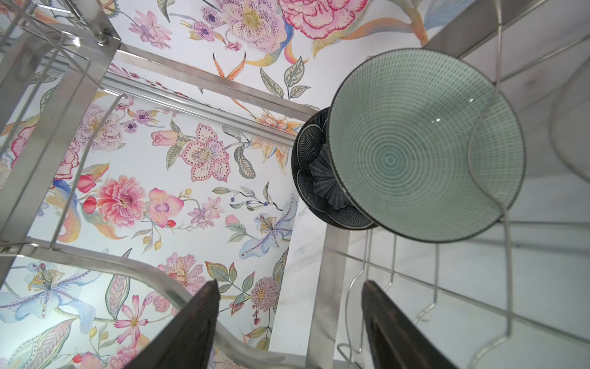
Weighing the point at (214, 13) against the point at (420, 131) for camera distance, the nearer is the point at (420, 131).
The distance between the lens and the point at (428, 123) is 152 mm.
The range from the camera to the point at (154, 127) is 606 mm.
